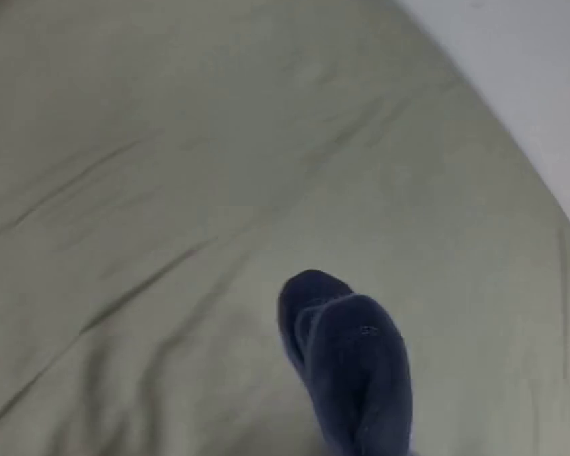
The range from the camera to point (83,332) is 7.1 inches.
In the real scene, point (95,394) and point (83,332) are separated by 1.2 inches, point to point.
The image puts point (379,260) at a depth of 13.2 inches.
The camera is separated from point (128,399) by 6.9 inches.
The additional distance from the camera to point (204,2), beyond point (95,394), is 8.3 inches.
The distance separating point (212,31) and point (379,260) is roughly 11.1 inches.
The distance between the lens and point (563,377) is 18.1 inches.
